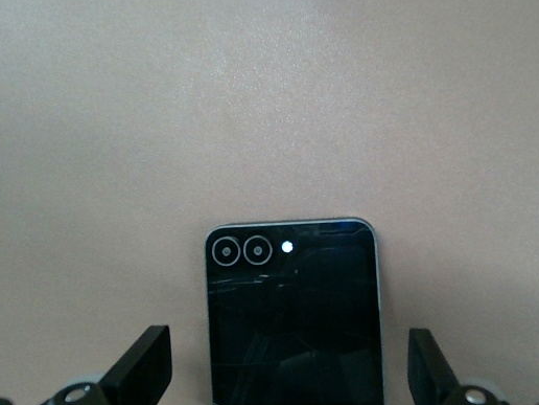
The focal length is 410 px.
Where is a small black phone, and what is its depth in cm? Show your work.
Pixel: (293, 293)
Opposite edges: (209, 326), (379, 318)
Apparent size = sqrt((379 - 209)^2 + (326 - 318)^2) = 170 px
True size: about 7.1 cm
Depth = focal length * true size / apparent size = 410 * 7.1 / 170 = 17.1 cm
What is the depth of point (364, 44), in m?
0.180
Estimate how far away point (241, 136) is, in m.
0.182
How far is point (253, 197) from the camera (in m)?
0.181
